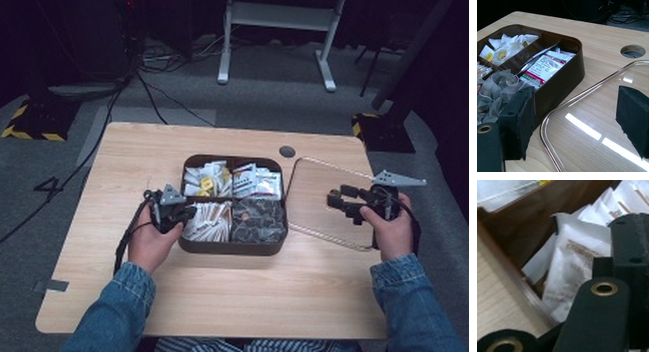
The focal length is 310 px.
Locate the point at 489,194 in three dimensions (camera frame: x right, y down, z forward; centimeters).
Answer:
(-3.2, -3.2, 14.4)

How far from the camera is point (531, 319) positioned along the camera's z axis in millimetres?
159

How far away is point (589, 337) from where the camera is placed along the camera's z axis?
2.43 inches

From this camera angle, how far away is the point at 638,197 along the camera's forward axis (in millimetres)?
139

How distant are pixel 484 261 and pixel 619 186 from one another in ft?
0.28

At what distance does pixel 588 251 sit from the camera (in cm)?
12.2

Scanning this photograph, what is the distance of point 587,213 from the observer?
143mm

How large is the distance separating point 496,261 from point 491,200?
46mm

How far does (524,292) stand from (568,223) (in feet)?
0.18

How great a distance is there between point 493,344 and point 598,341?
0.070 feet

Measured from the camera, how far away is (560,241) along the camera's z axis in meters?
0.14

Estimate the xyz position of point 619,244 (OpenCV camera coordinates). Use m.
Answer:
(0.018, -0.007, 0.094)

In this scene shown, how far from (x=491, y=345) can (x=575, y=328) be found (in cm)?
1.7

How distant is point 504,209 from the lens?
12.7 cm

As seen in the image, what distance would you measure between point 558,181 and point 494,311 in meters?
0.07

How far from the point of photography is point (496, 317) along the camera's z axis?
16.1 centimetres

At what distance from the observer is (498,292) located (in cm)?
16.8

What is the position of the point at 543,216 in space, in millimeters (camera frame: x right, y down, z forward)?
(-8, -22, 141)
